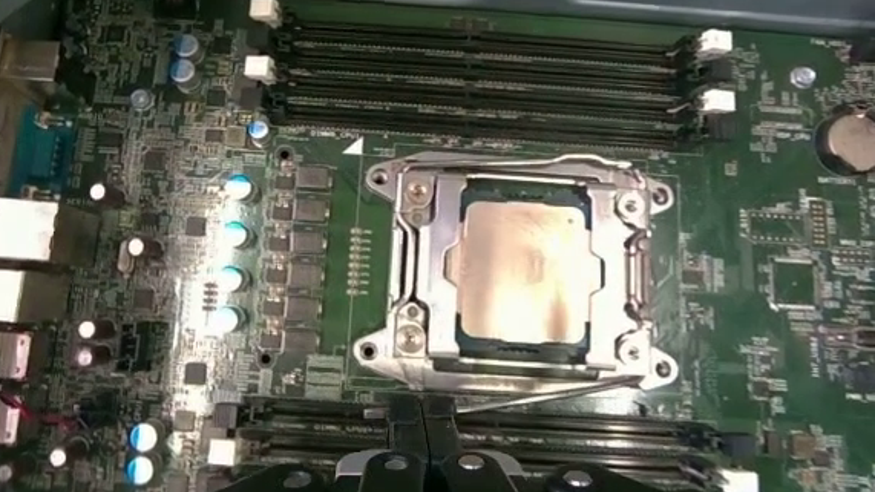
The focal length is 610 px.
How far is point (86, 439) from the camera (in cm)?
18.4
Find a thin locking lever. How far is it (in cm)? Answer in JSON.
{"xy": [540, 397], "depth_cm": 18.9}
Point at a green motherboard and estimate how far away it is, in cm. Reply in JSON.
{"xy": [782, 259], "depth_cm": 20.0}
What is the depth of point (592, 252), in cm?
19.2
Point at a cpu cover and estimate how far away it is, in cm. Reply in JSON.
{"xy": [635, 259], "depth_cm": 19.3}
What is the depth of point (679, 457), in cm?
18.4
